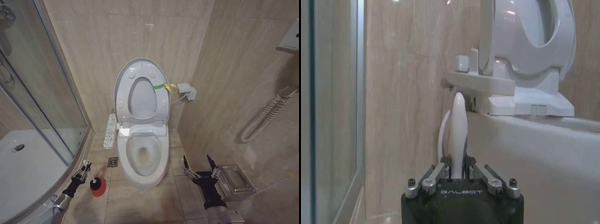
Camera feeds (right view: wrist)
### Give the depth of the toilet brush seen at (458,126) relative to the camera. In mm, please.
186 millimetres

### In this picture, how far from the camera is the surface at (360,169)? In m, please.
0.675 metres

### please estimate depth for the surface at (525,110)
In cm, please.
53.3 centimetres

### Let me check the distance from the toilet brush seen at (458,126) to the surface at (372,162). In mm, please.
657 millimetres

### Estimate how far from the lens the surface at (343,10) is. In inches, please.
20.3 inches

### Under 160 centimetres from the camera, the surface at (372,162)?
Yes

